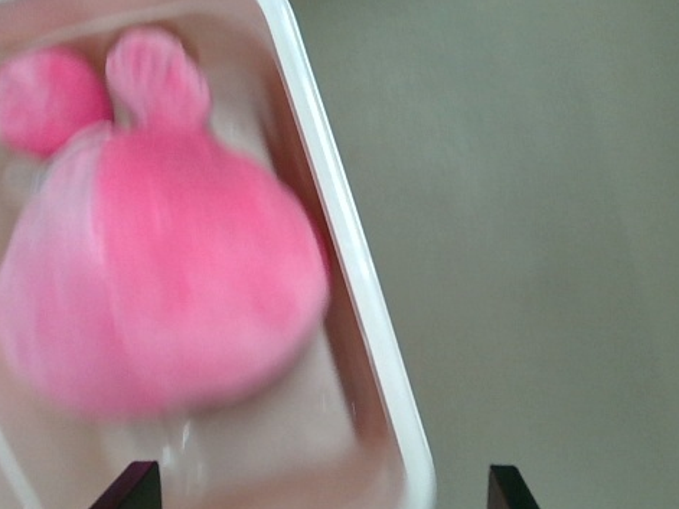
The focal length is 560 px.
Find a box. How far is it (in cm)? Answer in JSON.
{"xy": [300, 486], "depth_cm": 35.9}
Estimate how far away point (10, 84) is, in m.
0.297
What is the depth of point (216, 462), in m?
0.382
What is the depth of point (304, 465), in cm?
38.0
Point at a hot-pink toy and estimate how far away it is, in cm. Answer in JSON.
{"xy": [163, 281], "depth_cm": 25.7}
